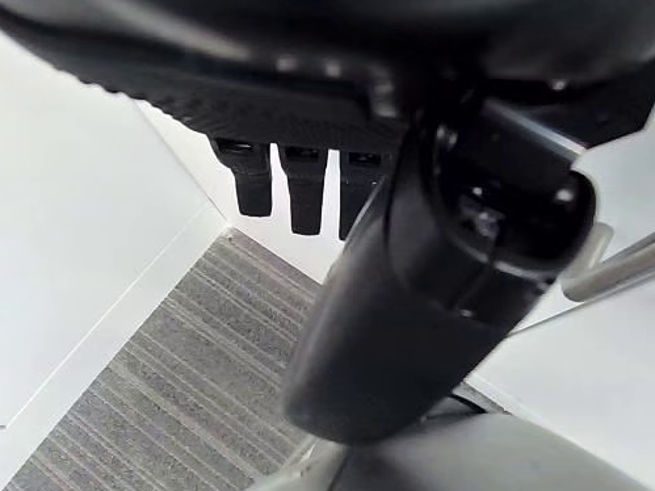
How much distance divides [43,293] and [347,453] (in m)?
0.505

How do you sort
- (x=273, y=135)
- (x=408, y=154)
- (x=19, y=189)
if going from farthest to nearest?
(x=19, y=189) > (x=273, y=135) > (x=408, y=154)

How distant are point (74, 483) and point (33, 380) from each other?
0.173 metres

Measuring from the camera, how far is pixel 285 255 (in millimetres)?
639

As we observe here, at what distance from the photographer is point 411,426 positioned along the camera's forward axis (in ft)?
0.252

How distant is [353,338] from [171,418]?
630mm

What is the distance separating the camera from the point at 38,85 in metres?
0.351

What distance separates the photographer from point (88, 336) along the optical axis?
1.895ft

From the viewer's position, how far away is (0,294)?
0.432 metres

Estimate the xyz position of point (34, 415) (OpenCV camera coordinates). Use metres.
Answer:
(-0.384, 0.224, 0.574)

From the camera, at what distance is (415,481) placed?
2.55 inches

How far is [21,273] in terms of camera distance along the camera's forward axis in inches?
17.29

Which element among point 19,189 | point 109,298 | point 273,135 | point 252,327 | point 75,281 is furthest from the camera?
point 252,327

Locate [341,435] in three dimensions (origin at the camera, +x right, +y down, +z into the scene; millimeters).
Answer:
(3, 39, 83)

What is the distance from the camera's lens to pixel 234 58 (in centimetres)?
4.9

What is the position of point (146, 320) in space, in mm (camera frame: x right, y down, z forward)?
(-277, 116, 654)

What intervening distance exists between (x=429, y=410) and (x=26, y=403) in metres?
0.645

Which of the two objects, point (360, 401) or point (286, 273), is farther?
point (286, 273)

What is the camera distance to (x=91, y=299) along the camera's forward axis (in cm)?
54.6

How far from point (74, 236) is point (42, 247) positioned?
0.031 metres

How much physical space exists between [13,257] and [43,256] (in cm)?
2.9

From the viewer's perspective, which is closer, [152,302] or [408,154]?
[408,154]

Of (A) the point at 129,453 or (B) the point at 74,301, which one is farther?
(A) the point at 129,453
